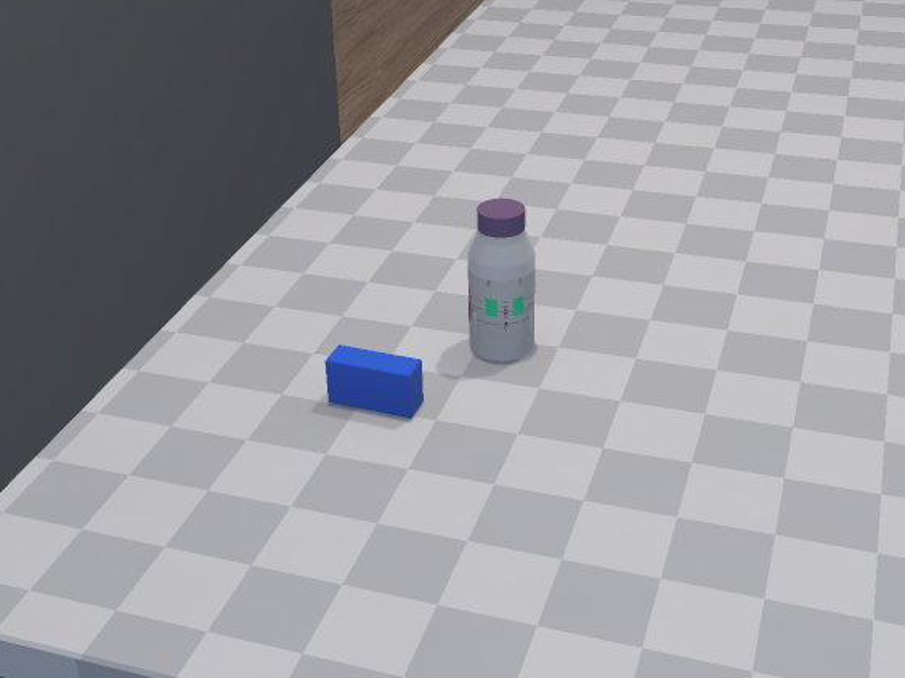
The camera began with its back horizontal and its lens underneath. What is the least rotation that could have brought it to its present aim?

59°

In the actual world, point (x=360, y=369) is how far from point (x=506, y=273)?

11.0 centimetres

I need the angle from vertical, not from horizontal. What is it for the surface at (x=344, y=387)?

0°

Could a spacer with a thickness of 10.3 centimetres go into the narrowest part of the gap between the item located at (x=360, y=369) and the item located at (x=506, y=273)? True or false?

False

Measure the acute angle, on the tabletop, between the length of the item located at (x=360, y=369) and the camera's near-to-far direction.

69°

